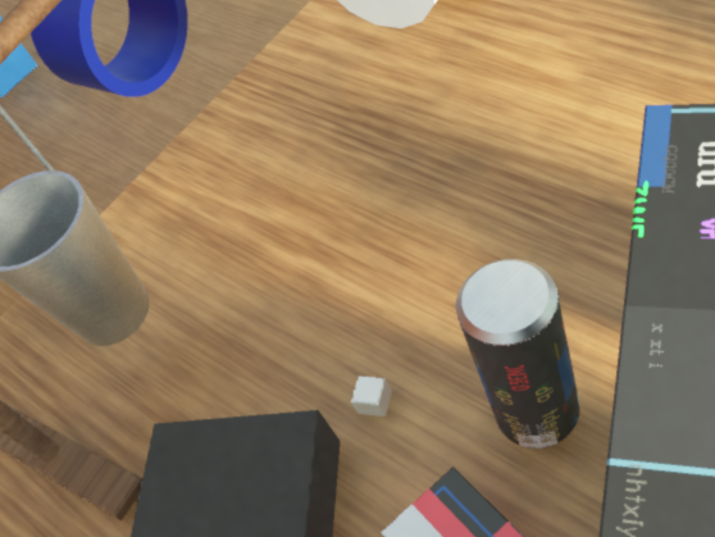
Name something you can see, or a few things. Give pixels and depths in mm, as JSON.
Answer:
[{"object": "can", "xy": [520, 350], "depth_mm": 455}, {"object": "cube", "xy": [372, 396], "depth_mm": 584}]

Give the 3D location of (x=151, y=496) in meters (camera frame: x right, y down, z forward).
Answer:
(-0.127, 0.141, 0.556)

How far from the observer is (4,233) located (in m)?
0.59

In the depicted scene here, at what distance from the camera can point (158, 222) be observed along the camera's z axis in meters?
0.77

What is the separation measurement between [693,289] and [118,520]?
47.3cm

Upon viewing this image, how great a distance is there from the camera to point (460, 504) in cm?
49.4

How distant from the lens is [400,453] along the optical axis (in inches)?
22.69

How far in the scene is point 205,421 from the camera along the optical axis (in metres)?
0.58

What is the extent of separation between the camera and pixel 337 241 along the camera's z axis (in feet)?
2.29

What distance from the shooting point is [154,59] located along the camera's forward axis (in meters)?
0.64

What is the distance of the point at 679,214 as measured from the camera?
26.0cm

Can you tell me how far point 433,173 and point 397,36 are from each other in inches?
6.87

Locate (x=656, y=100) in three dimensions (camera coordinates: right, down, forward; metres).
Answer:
(0.228, -0.128, 0.686)
